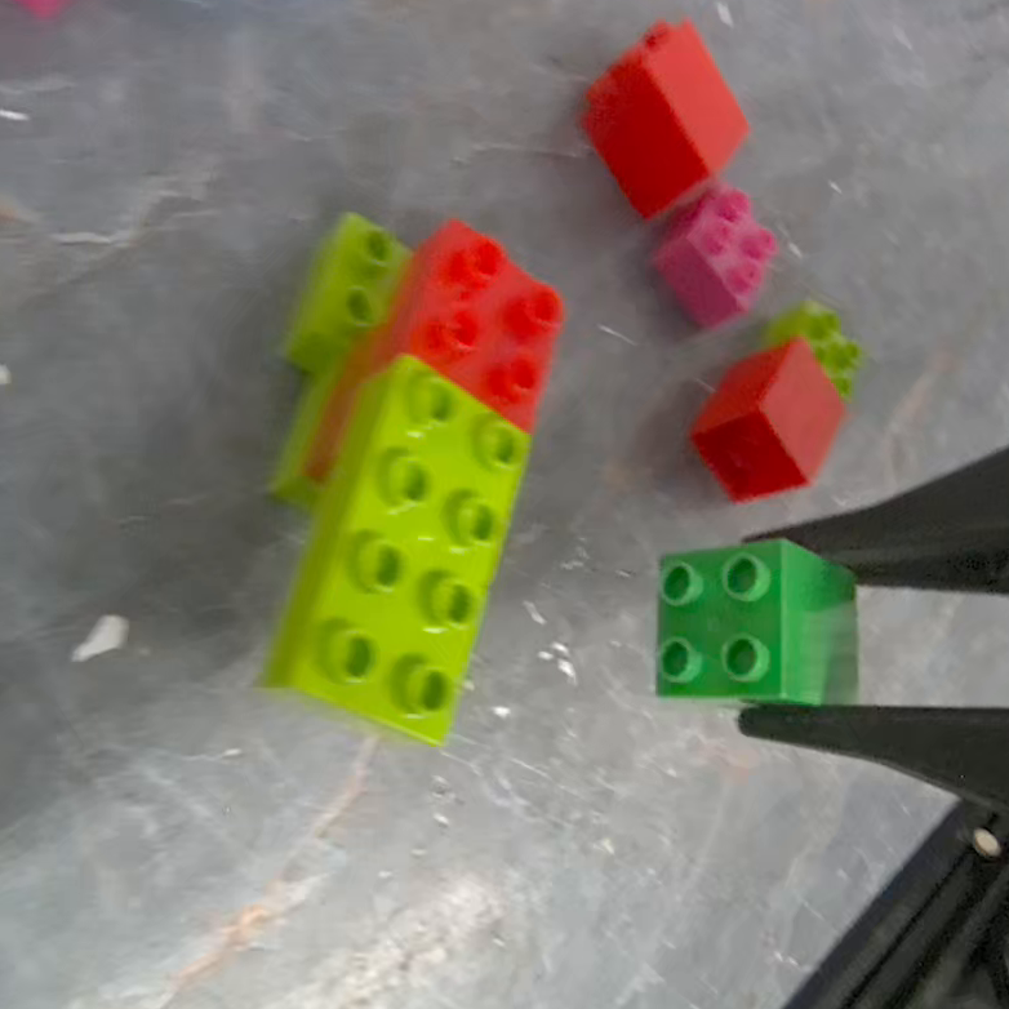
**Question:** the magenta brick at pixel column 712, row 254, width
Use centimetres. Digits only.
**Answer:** 3.8

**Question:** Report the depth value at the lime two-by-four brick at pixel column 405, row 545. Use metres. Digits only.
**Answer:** 0.160

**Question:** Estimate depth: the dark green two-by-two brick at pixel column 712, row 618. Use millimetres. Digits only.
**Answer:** 192

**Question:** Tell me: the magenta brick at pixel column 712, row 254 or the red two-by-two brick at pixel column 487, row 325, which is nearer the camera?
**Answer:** red two-by-two brick

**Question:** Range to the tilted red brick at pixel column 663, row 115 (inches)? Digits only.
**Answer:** 10.6

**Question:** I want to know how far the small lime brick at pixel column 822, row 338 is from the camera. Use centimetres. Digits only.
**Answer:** 31.9

